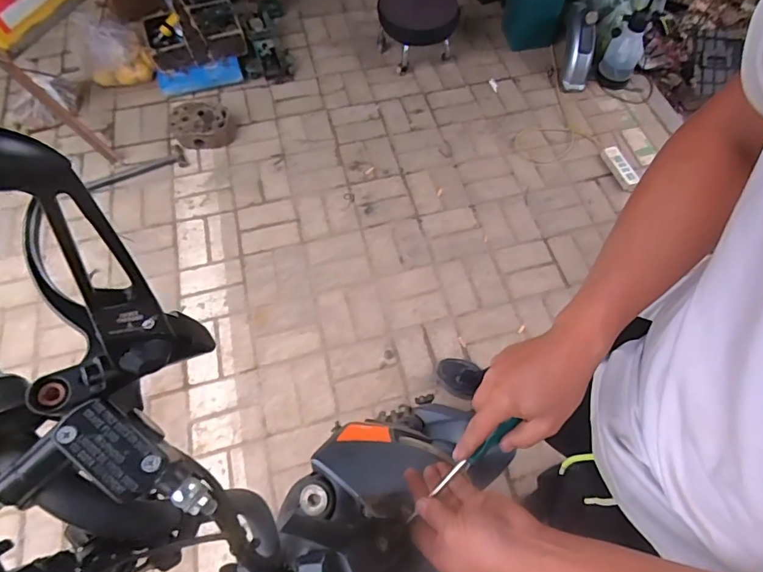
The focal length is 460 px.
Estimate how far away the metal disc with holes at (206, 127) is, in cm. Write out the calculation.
Edge pixels: (168, 124), (236, 124)
Real size ≈ 24.6 cm
Size in the image = 236 - 168 = 68 px
Depth = focal length × real size / size in the image = 460 × 24.6 / 68 = 166.4 cm
